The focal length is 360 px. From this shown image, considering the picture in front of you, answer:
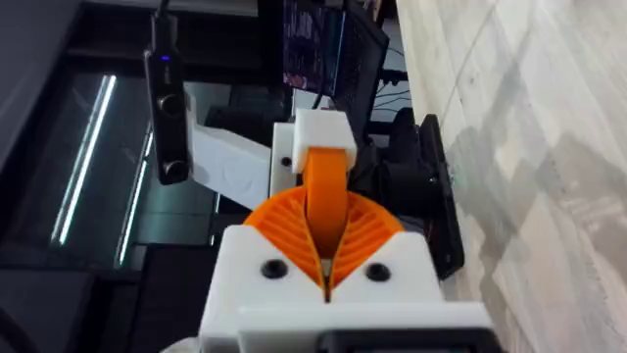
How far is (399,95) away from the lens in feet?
8.740

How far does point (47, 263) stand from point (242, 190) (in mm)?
2935

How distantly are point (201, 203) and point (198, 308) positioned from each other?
63.16 inches

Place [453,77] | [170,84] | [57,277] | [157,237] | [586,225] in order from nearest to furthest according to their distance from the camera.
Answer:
[586,225] → [170,84] → [453,77] → [57,277] → [157,237]

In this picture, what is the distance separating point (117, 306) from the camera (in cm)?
211.6

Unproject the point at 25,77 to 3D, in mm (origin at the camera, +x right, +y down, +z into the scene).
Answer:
(-2062, -655, 2530)

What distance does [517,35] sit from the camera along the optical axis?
0.968 ft

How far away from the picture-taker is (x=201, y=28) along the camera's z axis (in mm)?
3133

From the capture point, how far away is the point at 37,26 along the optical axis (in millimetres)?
2653

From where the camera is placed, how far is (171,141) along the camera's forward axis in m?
0.320

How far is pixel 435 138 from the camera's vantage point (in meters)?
0.440

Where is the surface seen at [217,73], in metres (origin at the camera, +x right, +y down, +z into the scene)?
(-0.864, -0.844, 3.101)

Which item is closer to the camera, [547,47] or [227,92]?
[547,47]

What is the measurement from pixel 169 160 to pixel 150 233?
2955 mm

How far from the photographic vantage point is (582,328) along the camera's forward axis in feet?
0.696

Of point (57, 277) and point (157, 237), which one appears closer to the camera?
point (57, 277)

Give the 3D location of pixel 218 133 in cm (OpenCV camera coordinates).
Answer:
(-8.7, -3.2, 31.6)

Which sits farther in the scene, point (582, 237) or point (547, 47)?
point (547, 47)

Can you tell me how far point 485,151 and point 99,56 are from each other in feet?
11.046

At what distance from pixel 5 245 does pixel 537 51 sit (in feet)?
10.708

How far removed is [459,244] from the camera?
1.206 ft

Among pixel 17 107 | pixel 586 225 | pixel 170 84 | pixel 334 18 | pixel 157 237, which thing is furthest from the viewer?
pixel 157 237

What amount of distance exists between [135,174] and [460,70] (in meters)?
3.021
